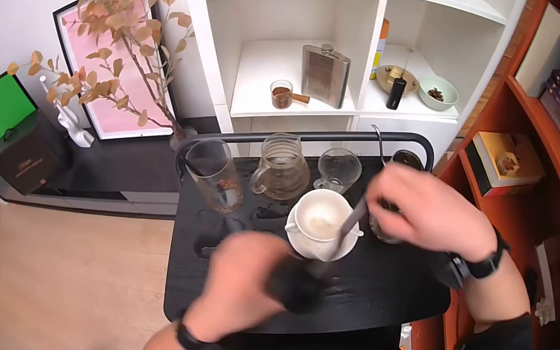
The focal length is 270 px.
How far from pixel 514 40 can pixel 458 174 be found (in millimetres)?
484

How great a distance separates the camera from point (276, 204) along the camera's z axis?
57.5cm

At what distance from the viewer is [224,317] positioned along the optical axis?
9.69 inches

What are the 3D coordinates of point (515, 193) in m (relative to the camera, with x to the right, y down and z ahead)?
(0.792, 0.073, 0.623)

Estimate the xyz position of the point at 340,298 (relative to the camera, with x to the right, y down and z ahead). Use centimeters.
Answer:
(11.4, 23.8, 46.0)

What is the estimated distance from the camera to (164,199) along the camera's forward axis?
1.268 meters

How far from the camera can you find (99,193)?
121.0cm

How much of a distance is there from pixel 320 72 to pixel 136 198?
1073 millimetres

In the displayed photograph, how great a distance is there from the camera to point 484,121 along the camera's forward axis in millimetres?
607

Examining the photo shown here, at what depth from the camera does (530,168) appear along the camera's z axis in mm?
616

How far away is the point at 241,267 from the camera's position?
0.774 ft

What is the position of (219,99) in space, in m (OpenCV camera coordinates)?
(-0.155, -0.192, 0.644)

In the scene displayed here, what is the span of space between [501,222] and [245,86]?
96.4 cm

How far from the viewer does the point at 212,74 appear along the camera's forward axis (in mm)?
574

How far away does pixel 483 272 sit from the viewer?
22.1 centimetres
